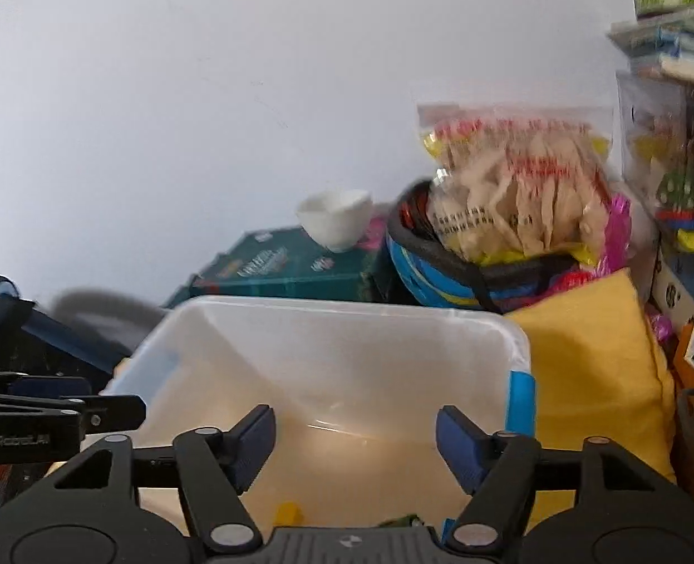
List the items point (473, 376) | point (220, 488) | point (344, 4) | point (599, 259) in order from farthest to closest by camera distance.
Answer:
1. point (344, 4)
2. point (599, 259)
3. point (473, 376)
4. point (220, 488)

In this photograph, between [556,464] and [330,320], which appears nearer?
[556,464]

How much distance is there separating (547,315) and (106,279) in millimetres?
950

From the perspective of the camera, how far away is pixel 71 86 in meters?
0.643

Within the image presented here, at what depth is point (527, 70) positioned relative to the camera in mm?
485

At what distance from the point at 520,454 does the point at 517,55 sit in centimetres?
56.8

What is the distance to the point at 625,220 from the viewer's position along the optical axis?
0.315 meters

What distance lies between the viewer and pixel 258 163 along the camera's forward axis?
2.176ft

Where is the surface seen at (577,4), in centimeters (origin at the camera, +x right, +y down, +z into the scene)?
(30.8, -39.2, 40.9)

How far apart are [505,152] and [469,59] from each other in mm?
174

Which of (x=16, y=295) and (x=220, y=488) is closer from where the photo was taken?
(x=220, y=488)

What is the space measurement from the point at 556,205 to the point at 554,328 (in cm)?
14.1

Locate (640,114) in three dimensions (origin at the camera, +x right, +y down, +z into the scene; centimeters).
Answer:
(34.0, -20.6, 36.9)

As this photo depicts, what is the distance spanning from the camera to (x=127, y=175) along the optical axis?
73.0 cm

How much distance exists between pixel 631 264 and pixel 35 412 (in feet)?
2.020

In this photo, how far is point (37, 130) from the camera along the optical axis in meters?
0.713

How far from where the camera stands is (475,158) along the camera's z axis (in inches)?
18.47

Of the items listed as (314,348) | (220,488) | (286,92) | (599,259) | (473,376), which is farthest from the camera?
(286,92)

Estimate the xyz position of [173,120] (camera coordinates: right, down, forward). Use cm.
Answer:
(-30.5, -29.1, 65.3)

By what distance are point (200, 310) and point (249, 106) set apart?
41.7 cm

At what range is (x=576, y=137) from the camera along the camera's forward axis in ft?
1.415

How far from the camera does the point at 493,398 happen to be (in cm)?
26.0
